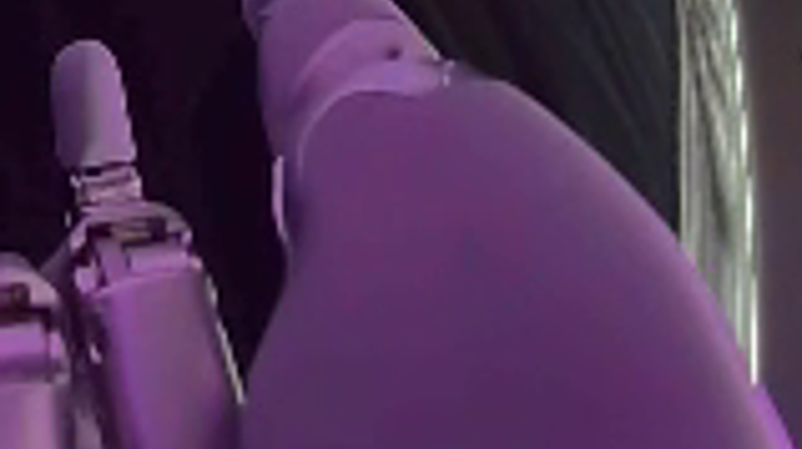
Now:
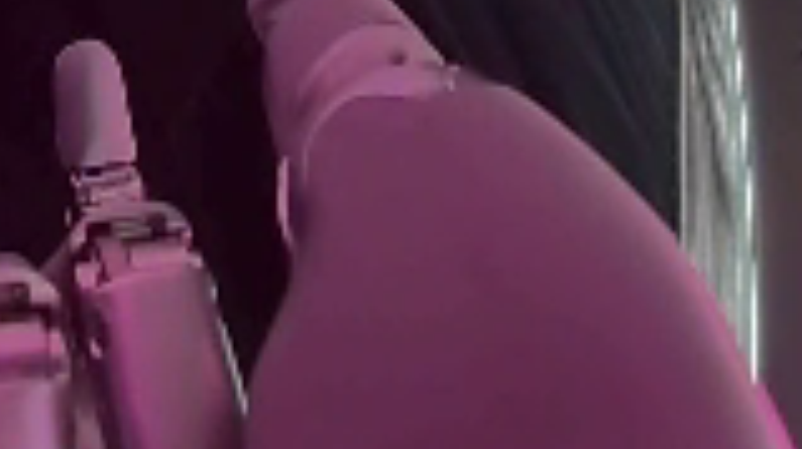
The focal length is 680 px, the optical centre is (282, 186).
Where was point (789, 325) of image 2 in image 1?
[788, 329]
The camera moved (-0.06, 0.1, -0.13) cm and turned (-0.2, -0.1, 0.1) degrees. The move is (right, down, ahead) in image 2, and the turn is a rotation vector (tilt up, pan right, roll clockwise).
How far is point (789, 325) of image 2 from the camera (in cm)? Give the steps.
In image 1: (788, 329)
Lens distortion: too large to triangulate
Estimated depth ≈ 149.2 cm
